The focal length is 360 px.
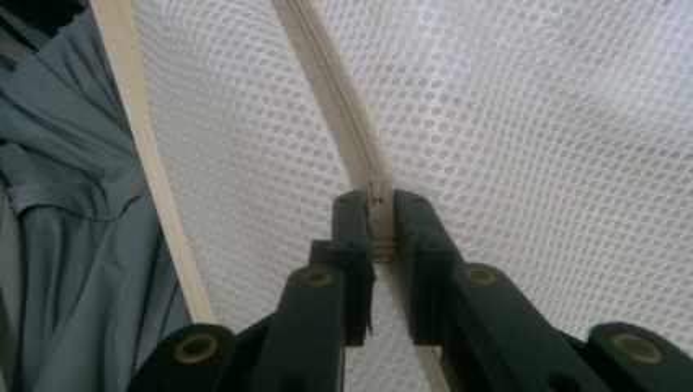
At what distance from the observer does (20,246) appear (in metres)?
0.22

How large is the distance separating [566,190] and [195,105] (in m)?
0.14

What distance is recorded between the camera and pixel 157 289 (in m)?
0.23

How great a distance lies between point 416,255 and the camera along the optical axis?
7.3 centimetres

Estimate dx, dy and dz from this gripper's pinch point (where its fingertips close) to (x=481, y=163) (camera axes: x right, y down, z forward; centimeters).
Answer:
(4.0, -1.8, 1.5)

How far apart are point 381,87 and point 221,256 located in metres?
0.08

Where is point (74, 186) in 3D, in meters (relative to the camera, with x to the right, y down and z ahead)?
(-0.188, -0.006, 0.244)

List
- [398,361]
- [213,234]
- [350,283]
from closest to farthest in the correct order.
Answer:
[350,283] → [398,361] → [213,234]

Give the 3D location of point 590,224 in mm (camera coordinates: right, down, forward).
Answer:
(96, 11, 138)

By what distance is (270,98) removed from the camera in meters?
0.10

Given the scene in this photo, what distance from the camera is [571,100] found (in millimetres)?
129

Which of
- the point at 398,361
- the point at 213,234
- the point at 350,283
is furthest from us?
the point at 213,234

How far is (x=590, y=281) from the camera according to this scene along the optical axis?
0.455 ft

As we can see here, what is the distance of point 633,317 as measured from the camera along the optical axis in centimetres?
13.3

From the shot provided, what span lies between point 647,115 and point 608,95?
0.62 inches

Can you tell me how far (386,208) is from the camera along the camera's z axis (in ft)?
0.31

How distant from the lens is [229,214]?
0.368 feet

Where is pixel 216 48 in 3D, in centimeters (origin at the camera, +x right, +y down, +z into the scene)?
(-4.0, -4.6, 11.0)

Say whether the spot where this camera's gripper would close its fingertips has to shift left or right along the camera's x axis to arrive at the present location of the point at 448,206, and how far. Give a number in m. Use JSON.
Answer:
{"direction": "right", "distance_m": 0.027}

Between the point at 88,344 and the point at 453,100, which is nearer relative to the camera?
the point at 453,100

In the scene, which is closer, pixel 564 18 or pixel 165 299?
pixel 564 18

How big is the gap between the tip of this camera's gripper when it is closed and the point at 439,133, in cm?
3.8

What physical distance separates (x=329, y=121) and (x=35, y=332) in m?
0.24

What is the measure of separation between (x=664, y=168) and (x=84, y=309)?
0.31 m

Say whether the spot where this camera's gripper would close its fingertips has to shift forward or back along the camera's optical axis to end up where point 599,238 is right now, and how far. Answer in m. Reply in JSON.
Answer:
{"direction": "forward", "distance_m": 0.026}

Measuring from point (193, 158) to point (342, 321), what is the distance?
9.2 centimetres

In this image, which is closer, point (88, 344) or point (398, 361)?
point (398, 361)
